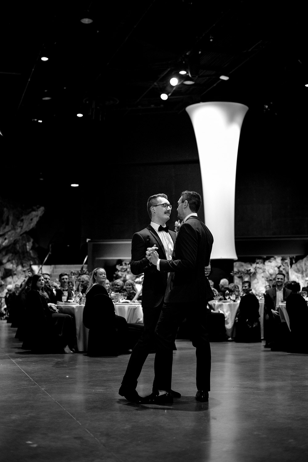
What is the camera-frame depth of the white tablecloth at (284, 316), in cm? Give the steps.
Edge pixels: (284, 302), (290, 331)
Actual size across the line of sight ≈ 42.9 cm
Size in the image = sqrt((290 - 284)^2 + (331 - 302)^2) = 30 px
Focal length ≈ 530 px
Distance = focal length * actual size / size in the image = 530 * 42.9 / 30 = 757.9 cm
